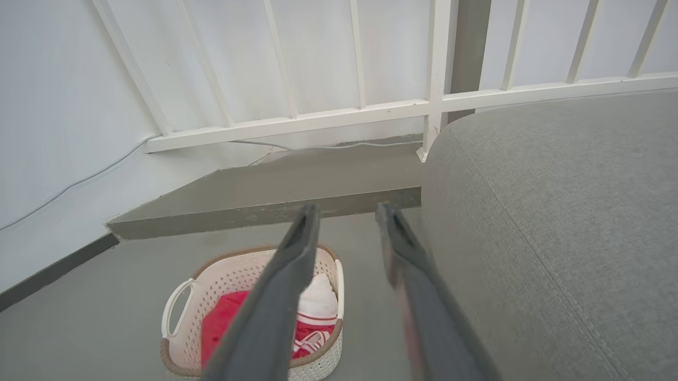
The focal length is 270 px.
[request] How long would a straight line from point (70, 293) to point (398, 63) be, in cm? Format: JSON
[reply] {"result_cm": 118.7}
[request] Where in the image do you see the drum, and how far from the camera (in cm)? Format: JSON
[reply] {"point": null, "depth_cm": null}
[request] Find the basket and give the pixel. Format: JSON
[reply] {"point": [231, 272]}
